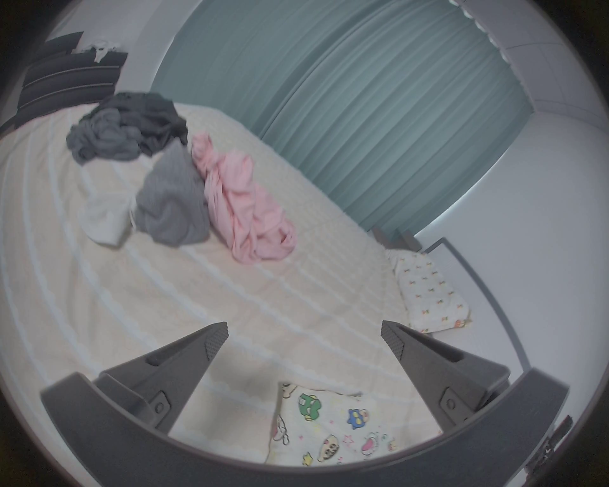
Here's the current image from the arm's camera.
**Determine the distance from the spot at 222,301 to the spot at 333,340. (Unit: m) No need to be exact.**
Estimated: 0.26 m.

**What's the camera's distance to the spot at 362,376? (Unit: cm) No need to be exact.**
The spot at 362,376 sits about 32 cm away.

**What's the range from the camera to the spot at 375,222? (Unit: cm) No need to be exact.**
About 151 cm.

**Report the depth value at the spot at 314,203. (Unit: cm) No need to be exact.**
The depth is 83 cm.

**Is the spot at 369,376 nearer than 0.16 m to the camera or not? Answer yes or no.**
no

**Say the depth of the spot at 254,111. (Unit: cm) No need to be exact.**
Estimated at 111 cm.

